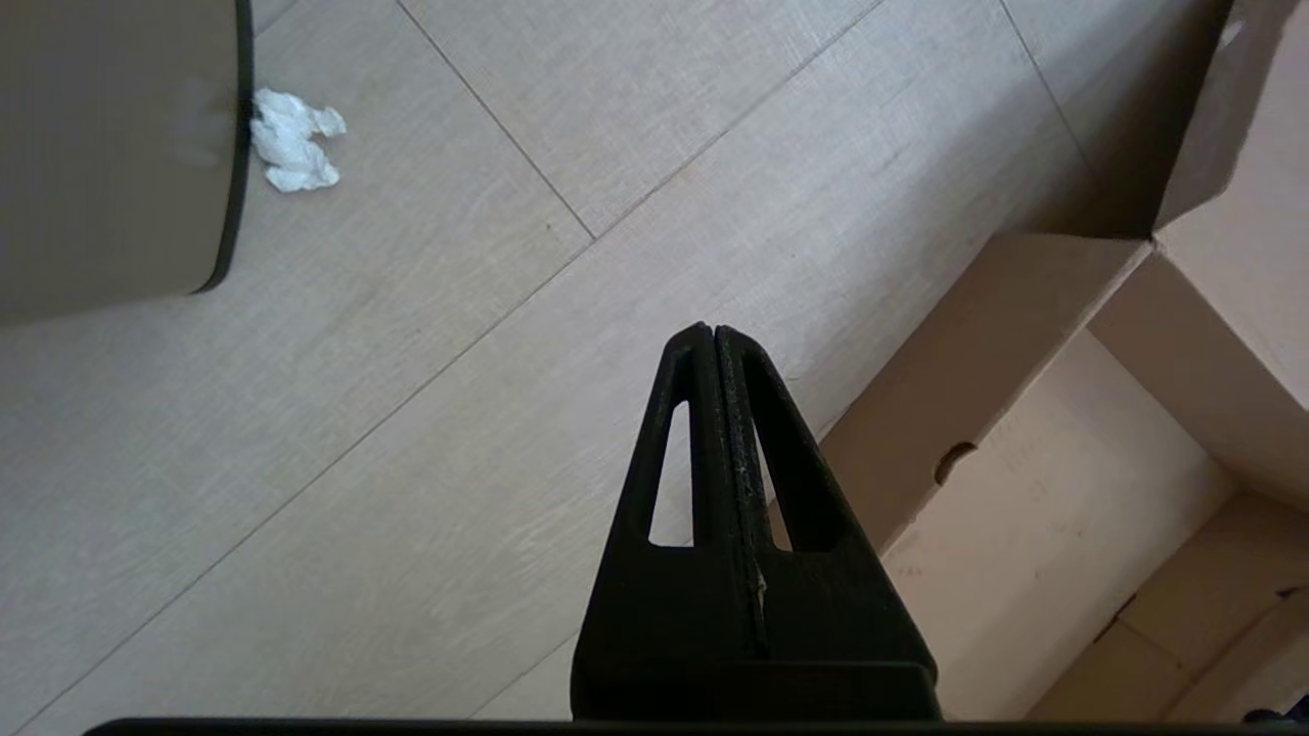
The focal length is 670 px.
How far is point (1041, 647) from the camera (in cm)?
57.0
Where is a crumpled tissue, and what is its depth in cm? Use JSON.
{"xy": [294, 141], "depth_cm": 39.6}
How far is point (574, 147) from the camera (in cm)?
43.1
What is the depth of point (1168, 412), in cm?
52.3
